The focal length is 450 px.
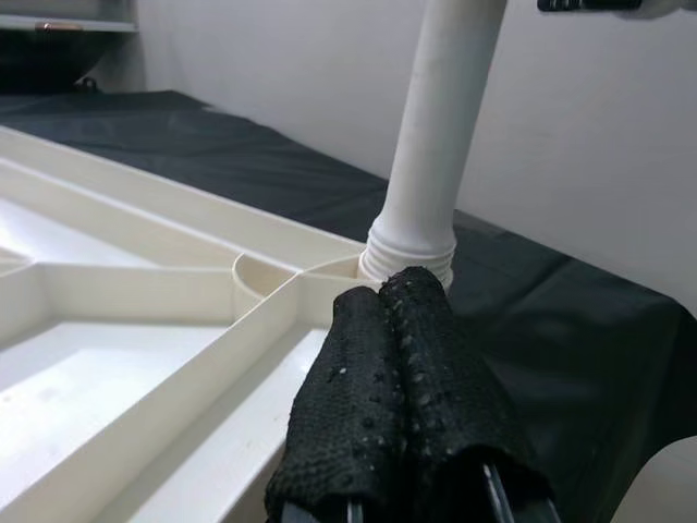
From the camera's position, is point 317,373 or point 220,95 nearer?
point 317,373

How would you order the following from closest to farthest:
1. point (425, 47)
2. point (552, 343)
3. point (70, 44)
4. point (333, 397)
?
point (333, 397) < point (425, 47) < point (552, 343) < point (70, 44)

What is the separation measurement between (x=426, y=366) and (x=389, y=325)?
0.016 meters

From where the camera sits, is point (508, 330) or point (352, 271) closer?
point (352, 271)

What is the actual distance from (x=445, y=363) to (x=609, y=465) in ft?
0.806

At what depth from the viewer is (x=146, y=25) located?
3.172 feet

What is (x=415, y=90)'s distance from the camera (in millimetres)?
239

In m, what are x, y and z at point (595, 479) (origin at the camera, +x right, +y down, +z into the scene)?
(0.130, 0.117, 0.237)

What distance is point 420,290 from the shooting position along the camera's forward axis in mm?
85

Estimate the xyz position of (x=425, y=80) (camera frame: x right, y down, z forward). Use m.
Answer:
(0.038, -0.095, 0.232)

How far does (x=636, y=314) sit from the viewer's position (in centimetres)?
40.0

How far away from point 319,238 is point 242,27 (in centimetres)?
69.3

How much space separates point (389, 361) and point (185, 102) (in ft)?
3.090

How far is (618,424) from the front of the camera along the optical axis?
0.274 m

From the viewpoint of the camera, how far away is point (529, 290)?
41.2cm

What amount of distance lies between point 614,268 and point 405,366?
47.8cm

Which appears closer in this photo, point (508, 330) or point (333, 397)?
point (333, 397)

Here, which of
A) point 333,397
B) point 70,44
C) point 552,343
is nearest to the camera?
point 333,397

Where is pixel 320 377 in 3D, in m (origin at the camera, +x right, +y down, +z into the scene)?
(-0.005, 0.017, 0.065)

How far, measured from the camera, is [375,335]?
73mm

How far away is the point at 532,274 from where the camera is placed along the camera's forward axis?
44.2 centimetres

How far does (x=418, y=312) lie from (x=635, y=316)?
0.403 meters

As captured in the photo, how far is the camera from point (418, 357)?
0.065 metres
